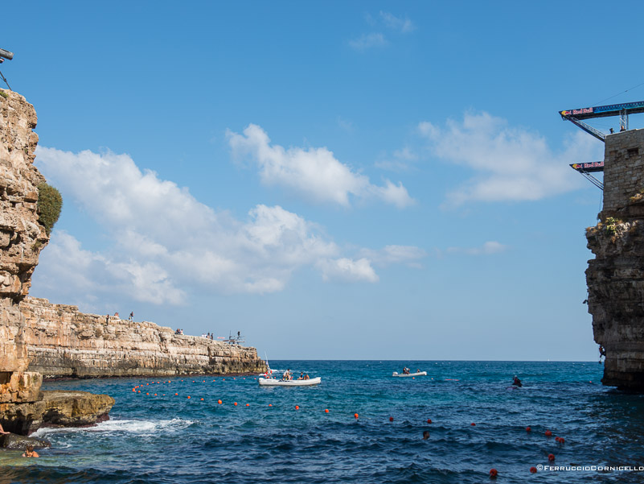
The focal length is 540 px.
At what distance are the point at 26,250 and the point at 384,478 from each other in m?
13.2

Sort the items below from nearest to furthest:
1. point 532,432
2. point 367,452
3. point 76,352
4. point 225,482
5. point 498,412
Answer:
point 225,482 → point 367,452 → point 532,432 → point 498,412 → point 76,352

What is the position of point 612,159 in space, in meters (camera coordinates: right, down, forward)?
(19.10, -5.45, 35.94)

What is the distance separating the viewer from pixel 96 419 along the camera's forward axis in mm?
22098

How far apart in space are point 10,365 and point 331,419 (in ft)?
47.9

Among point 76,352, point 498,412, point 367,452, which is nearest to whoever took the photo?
point 367,452

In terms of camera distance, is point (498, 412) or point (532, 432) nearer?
point (532, 432)

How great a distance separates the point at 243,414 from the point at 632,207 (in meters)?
26.2

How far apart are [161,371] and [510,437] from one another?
1656 inches

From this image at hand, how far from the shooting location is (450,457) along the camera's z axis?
17.7 m

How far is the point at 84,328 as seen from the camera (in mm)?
48263

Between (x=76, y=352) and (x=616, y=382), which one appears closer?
(x=616, y=382)

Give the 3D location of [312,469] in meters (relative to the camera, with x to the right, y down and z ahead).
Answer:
(-0.29, 6.70, 16.04)

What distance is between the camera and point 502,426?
78.8ft

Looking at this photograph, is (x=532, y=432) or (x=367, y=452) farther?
(x=532, y=432)

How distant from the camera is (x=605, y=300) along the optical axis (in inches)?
1367

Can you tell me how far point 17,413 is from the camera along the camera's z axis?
17140mm

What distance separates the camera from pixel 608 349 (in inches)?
1401

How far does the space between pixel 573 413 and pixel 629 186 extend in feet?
51.7

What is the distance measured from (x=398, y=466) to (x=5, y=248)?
1374 centimetres

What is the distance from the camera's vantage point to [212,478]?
1473cm

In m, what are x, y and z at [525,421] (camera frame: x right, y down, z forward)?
(9.46, 8.34, 25.36)

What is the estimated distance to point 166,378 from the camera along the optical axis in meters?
54.3
